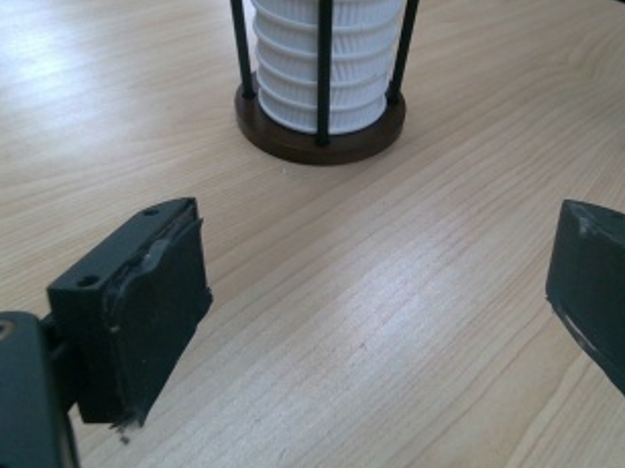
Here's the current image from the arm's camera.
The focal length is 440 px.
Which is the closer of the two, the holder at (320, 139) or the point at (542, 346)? The point at (542, 346).
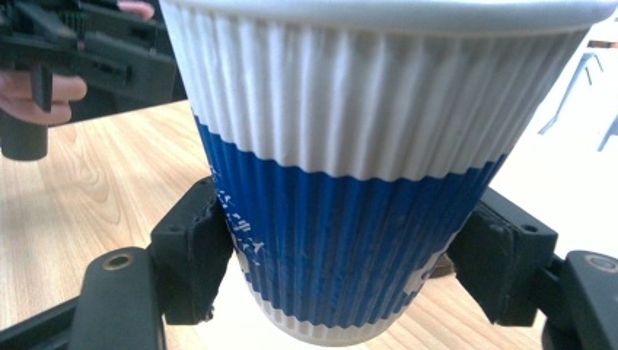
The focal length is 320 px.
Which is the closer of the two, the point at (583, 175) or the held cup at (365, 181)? The held cup at (365, 181).
